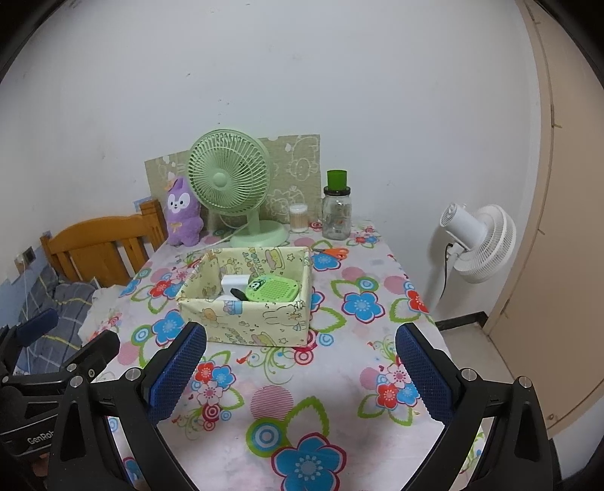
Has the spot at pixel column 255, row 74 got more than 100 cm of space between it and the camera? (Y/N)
N
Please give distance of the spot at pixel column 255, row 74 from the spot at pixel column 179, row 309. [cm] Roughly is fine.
66 cm
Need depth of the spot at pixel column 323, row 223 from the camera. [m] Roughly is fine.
0.66 m
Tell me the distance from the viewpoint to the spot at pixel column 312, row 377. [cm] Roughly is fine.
30 cm
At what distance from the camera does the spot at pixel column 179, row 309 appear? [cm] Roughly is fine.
32 cm
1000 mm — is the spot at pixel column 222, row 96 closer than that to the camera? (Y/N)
Y
